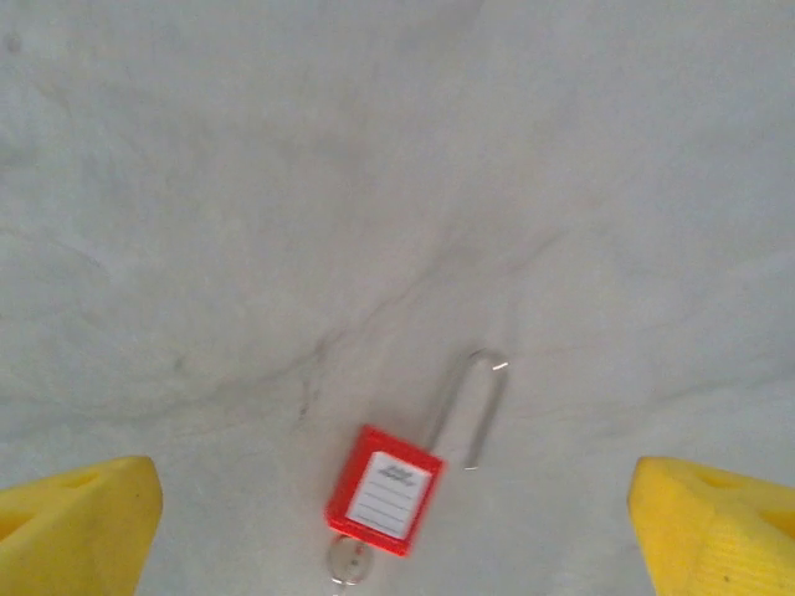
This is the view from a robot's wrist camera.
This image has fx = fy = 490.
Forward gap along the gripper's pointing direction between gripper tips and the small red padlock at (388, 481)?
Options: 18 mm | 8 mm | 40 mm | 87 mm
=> 87 mm
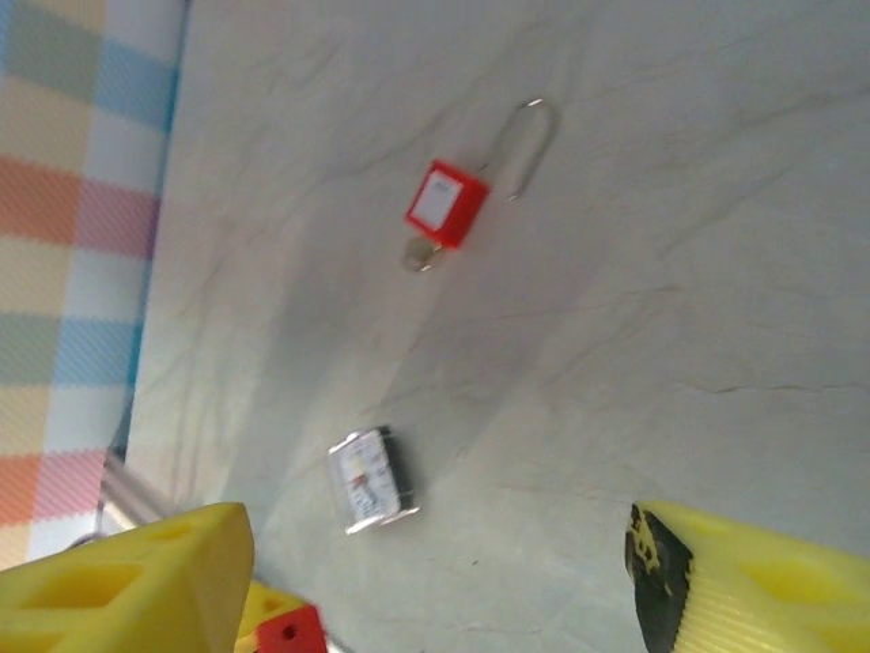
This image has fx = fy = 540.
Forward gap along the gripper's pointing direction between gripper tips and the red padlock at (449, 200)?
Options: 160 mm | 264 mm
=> 264 mm
